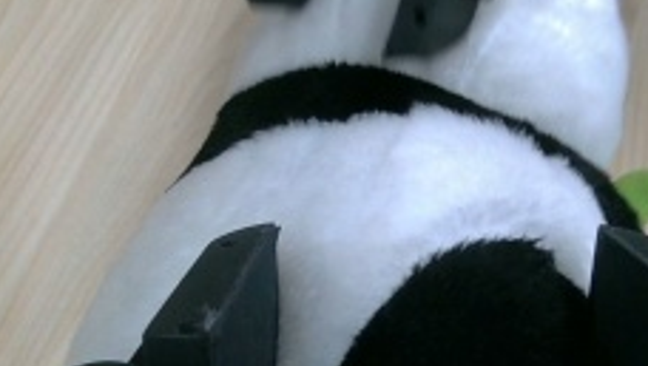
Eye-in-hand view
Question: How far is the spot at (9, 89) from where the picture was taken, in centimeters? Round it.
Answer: 28 cm

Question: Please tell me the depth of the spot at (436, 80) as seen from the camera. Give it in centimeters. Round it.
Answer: 14 cm

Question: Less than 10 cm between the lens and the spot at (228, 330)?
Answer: yes

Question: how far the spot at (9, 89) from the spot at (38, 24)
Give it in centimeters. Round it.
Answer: 4 cm

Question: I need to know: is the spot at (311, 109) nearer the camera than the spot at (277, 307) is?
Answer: no

